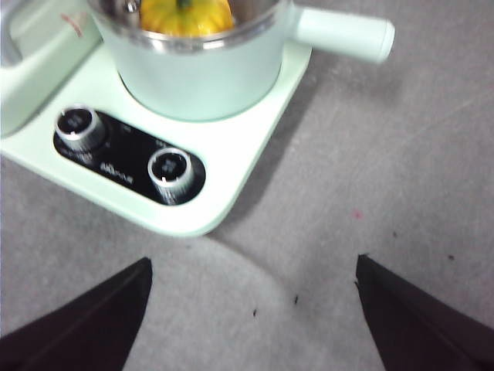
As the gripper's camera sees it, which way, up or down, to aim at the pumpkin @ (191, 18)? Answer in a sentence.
It's up.

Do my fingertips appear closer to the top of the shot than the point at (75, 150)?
No.

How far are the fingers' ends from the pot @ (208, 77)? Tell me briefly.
Looks like 6.8 in.

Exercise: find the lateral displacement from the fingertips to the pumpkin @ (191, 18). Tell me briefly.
For the pumpkin @ (191, 18): 2.0 in to the left.

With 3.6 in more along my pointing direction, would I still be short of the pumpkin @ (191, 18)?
yes

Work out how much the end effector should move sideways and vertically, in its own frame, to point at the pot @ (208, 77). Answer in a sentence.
The alignment correction needed for the pot @ (208, 77) in gripper coordinates is 1.3 in to the left and 2.1 in up.

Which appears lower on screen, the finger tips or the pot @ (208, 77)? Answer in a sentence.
The finger tips are lower in the photo.

